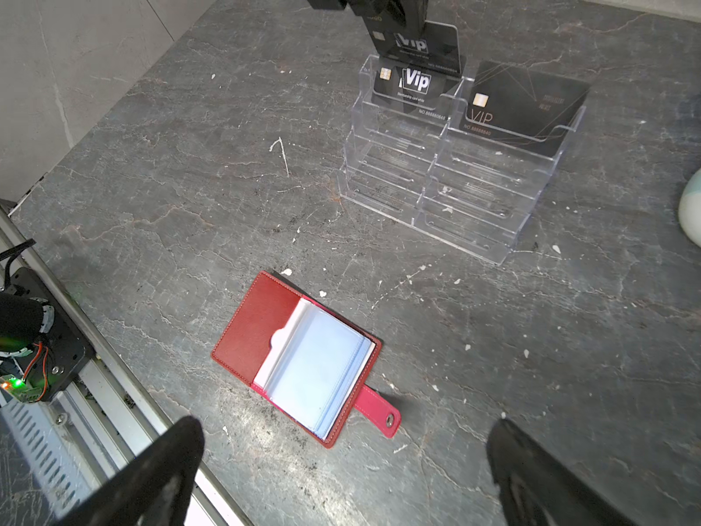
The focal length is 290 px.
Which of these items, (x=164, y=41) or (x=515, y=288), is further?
(x=164, y=41)

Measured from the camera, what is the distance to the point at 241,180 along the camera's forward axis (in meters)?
0.41

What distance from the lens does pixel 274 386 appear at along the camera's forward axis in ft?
0.97

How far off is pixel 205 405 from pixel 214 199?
246 mm

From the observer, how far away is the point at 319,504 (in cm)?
26.4

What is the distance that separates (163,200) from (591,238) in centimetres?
53.1

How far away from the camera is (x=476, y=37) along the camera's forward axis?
1.370 ft

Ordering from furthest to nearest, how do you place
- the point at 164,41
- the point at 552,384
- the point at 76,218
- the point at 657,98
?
the point at 164,41 > the point at 76,218 > the point at 657,98 > the point at 552,384

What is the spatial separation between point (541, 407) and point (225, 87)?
1.913ft

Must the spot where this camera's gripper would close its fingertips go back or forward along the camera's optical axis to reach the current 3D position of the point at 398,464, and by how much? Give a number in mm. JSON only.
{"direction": "forward", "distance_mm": 169}

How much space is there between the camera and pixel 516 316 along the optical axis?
0.939 ft

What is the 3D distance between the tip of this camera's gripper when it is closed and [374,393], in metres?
0.20

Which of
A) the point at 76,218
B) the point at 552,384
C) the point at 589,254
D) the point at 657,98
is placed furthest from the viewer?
the point at 76,218

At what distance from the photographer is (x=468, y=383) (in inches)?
10.81

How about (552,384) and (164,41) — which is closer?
(552,384)

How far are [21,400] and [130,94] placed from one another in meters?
0.48

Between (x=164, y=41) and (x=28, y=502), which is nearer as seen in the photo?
(x=28, y=502)

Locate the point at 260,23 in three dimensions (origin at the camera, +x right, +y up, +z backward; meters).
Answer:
(-0.161, 0.401, -0.525)

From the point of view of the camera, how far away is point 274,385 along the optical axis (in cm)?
29.7

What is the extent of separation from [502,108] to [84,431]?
1.735 feet

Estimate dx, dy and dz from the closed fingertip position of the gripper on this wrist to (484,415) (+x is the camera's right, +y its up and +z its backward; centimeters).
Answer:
(12.1, -7.7, -16.9)

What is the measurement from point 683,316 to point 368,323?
27.8 cm

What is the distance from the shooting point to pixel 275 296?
32.7cm

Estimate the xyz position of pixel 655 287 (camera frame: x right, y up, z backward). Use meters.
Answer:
(0.279, -0.021, -0.273)

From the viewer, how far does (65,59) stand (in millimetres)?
513

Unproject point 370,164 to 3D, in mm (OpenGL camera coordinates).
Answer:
(25, 118, -377)

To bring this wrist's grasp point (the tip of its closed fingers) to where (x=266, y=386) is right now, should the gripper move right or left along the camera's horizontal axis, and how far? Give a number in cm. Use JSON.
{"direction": "left", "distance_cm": 8.4}
